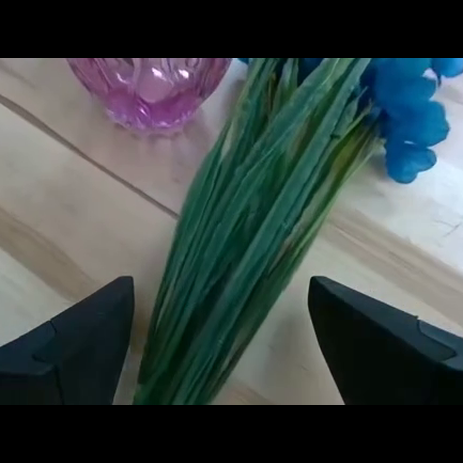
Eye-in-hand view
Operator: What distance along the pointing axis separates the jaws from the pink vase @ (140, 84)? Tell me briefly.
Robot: 2.3cm forward.
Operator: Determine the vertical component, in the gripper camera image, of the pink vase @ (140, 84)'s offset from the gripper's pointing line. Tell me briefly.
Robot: Offset is 6.2cm up.
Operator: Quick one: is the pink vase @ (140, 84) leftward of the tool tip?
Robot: yes
